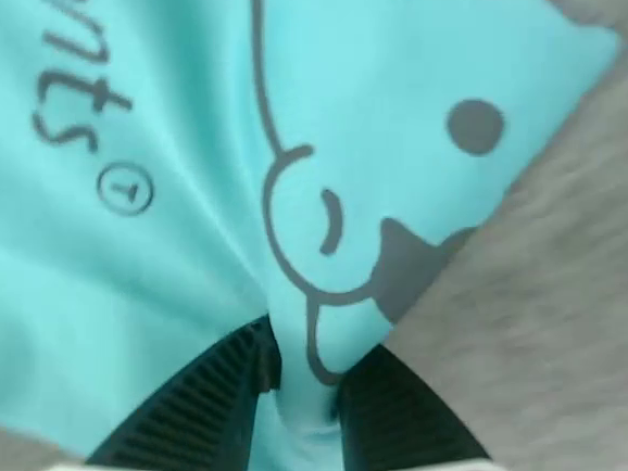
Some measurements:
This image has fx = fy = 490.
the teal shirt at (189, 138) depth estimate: 12.1 centimeters
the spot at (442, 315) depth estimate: 15.2 centimeters
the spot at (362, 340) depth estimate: 12.2 centimeters
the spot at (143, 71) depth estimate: 11.7 centimeters
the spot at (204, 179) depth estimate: 12.4 centimeters
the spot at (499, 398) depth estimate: 16.7 centimeters
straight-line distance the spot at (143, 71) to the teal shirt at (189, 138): 1.8 centimeters
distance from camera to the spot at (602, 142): 13.0 centimeters
